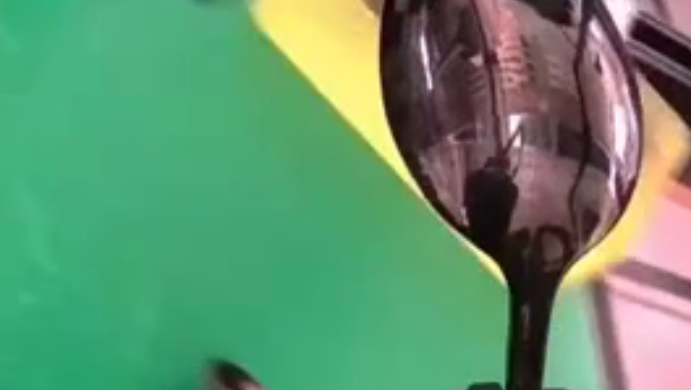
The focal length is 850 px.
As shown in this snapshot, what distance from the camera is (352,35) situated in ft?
1.50

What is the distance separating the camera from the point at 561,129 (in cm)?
10.9

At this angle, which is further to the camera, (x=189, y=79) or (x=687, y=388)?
(x=687, y=388)

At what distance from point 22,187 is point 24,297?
0.164ft

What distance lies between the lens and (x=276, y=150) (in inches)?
17.60

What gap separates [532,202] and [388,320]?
32.2 cm

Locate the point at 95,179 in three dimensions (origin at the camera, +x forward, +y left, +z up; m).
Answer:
(0.384, 0.107, 0.006)

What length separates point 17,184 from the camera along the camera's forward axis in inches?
14.31

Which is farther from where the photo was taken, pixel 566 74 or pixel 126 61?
pixel 126 61

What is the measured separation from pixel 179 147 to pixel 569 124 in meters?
0.33

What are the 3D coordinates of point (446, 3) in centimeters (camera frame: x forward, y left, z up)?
(12.0, -1.4, 2.6)

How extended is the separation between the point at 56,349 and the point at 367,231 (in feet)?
0.57

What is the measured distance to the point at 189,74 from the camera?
0.45 metres

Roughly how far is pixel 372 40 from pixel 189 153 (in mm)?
112

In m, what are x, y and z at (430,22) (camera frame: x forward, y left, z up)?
(0.121, -0.012, 0.024)

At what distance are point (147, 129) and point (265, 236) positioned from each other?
7.3 cm

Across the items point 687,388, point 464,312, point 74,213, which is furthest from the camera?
point 687,388

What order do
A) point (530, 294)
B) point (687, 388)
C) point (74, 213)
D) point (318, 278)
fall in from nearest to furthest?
1. point (530, 294)
2. point (74, 213)
3. point (318, 278)
4. point (687, 388)

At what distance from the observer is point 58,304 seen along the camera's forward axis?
34.3cm

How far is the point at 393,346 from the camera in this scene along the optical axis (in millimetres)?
414

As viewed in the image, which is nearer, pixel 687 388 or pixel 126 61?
pixel 126 61

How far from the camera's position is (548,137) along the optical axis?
4.27 inches

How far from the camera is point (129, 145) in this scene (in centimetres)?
40.2
